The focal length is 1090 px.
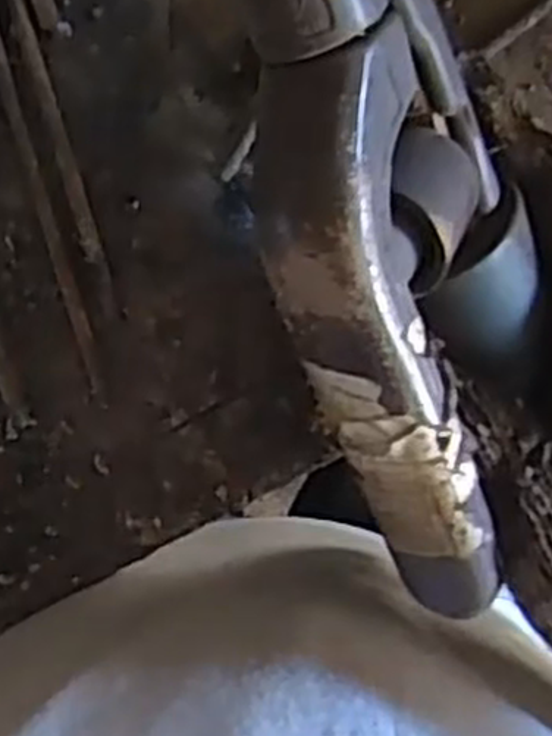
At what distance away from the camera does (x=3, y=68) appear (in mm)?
308

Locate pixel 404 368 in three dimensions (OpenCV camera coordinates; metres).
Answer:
(0.025, 0.000, 0.213)

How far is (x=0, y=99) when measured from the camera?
0.312 metres

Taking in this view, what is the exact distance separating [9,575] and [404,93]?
0.203 metres

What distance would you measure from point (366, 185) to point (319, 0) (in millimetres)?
34

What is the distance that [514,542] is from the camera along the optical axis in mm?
247

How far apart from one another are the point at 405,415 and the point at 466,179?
0.051 meters

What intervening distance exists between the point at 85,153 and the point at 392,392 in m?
0.146

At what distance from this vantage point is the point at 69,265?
0.318 meters

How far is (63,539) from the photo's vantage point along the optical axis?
334 mm

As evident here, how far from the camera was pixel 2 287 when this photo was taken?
12.70 inches

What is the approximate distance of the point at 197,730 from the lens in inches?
10.27

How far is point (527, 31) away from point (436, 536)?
15.6 cm

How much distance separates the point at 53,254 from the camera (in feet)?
1.046

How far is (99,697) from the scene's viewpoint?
0.275m

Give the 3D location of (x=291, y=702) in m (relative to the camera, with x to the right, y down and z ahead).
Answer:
(0.004, 0.080, 0.267)

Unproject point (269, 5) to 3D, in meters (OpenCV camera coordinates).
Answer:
(-0.001, -0.065, 0.192)
